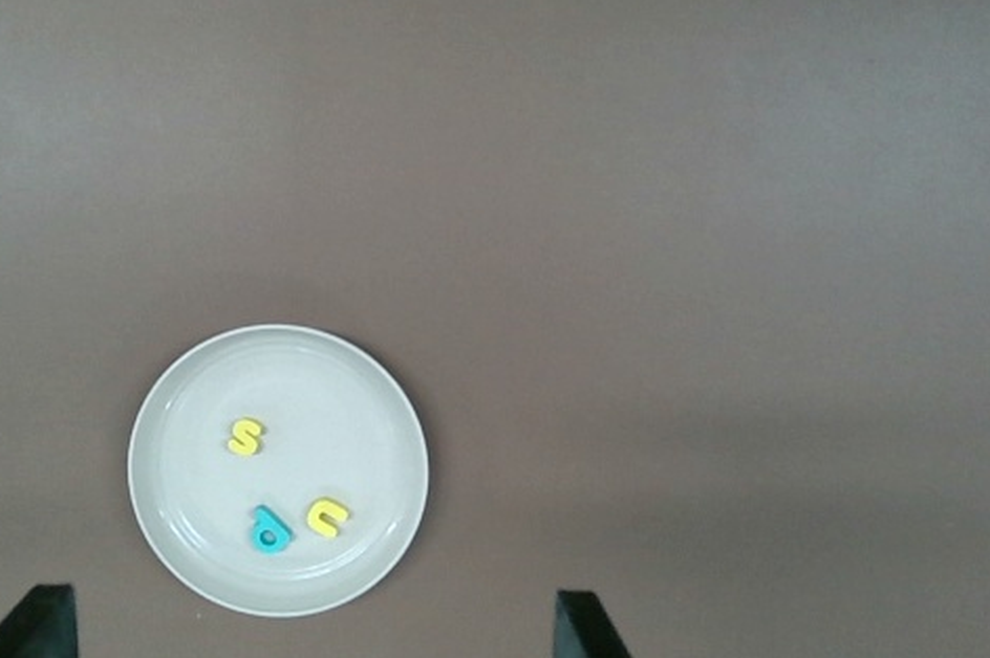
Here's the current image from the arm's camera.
Query: Lateral shift needed to align the end effector with the plate at 275,426?
Result: Roughly 5.3cm left.
Query: Guess how far the plate at 275,426 is from the lens.
Result: Somewhere near 54.8cm.
